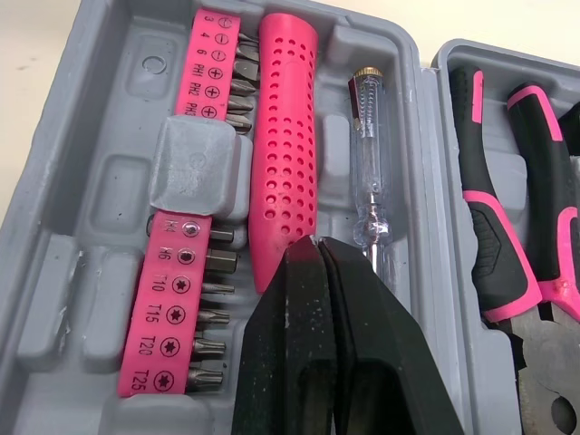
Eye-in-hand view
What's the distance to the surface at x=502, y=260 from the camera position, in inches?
Approximately 4.6 inches.
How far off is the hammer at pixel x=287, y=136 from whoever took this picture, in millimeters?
Roughly 115 millimeters.
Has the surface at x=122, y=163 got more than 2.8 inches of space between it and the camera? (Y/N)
Y.
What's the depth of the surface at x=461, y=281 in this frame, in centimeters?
The camera is 11.3 centimeters from the surface at x=461, y=281.
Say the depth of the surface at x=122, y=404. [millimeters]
Roughly 85 millimeters.
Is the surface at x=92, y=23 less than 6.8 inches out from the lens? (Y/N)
Y.
